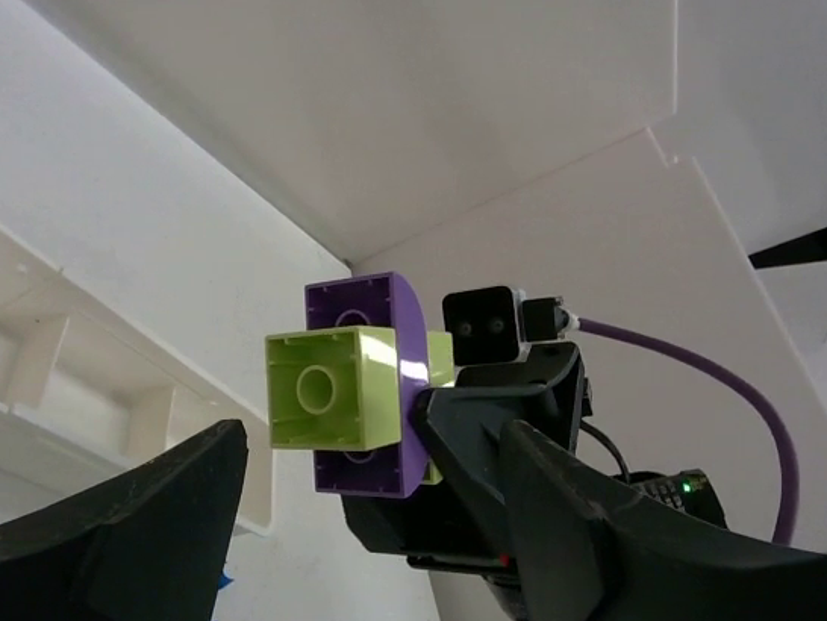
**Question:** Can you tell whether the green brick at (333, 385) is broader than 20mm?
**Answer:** yep

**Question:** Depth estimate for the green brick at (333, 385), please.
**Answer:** 152mm

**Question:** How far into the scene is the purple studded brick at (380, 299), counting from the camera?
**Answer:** 171mm

